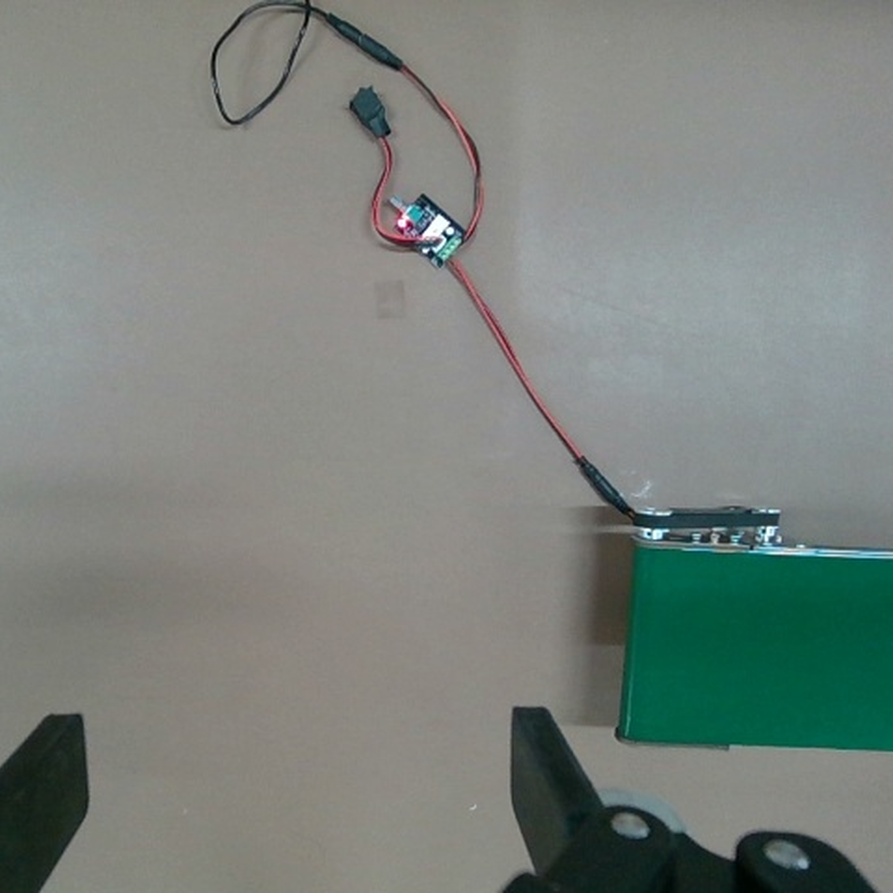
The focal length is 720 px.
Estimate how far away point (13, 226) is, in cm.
57.4
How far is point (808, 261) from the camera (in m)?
0.568
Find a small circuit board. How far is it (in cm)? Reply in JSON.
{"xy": [423, 222], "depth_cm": 56.1}
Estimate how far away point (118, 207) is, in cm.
57.2
